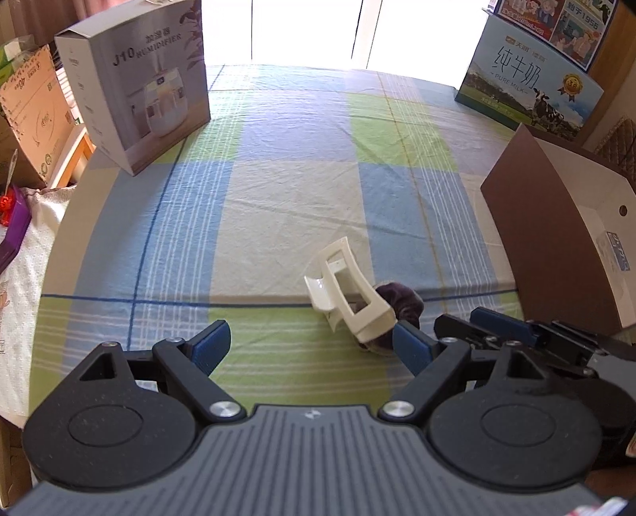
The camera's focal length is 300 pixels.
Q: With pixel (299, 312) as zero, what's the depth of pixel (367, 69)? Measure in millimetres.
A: Approximately 247 mm
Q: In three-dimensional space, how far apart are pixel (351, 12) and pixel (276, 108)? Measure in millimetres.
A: Approximately 1285 mm
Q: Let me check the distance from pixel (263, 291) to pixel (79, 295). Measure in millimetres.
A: Approximately 188 mm
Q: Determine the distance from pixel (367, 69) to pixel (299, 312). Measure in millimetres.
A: Approximately 492 mm
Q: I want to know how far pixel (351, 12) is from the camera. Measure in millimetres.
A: Approximately 1132 mm
